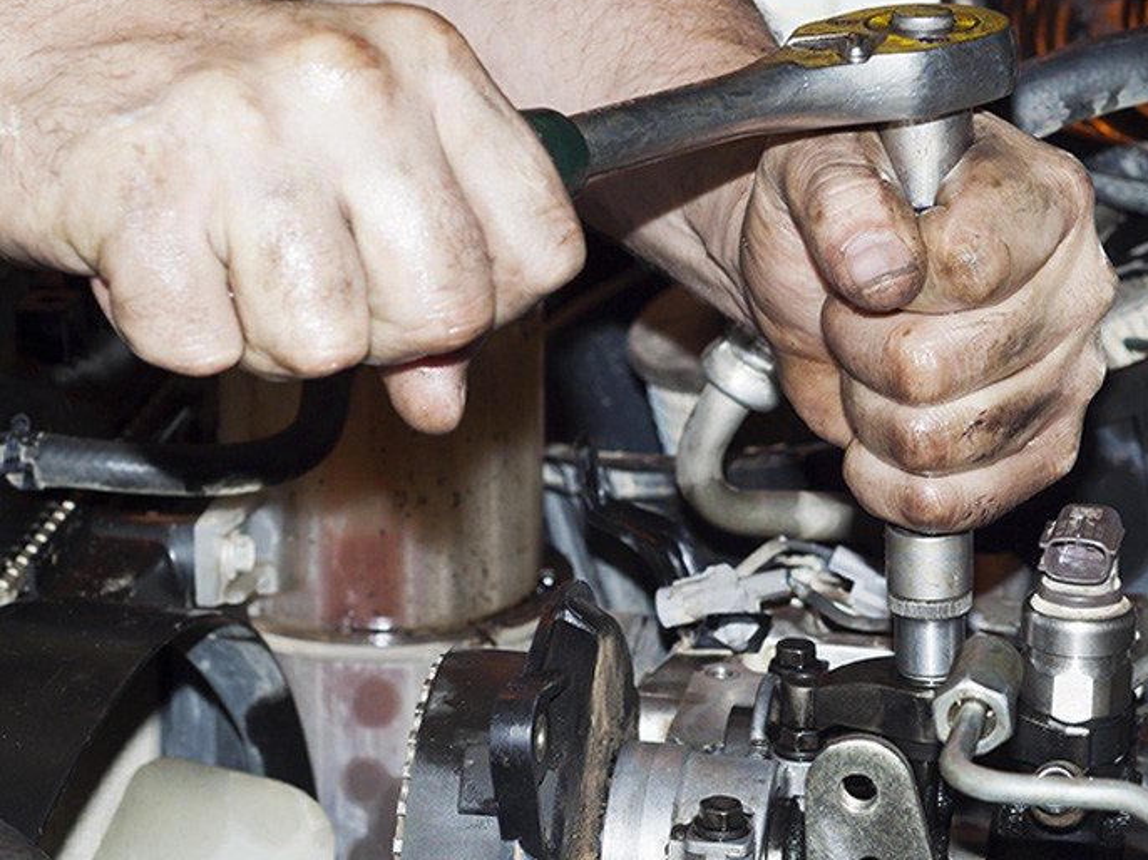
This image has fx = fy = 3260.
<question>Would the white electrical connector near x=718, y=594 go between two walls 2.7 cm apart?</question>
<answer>Yep.</answer>
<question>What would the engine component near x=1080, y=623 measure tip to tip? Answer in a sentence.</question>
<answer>End to end, the engine component near x=1080, y=623 spans about 6.4 cm.</answer>
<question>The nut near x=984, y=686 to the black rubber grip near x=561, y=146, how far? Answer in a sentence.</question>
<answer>Between the nut near x=984, y=686 and the black rubber grip near x=561, y=146, the distance is 16.4 cm.</answer>
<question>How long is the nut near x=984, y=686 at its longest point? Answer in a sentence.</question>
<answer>A ruler laid along the nut near x=984, y=686 would read about 2.8 cm.</answer>
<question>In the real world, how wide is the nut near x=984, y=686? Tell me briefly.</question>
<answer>The true width of the nut near x=984, y=686 is 1.7 cm.</answer>
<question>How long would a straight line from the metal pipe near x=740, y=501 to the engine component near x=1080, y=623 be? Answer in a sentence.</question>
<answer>In the real scene, the metal pipe near x=740, y=501 and the engine component near x=1080, y=623 are separated by 20.0 cm, point to point.</answer>
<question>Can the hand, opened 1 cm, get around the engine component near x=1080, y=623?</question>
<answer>Nope.</answer>
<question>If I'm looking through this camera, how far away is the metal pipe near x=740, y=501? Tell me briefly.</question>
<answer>The depth of the metal pipe near x=740, y=501 is 97.7 cm.</answer>
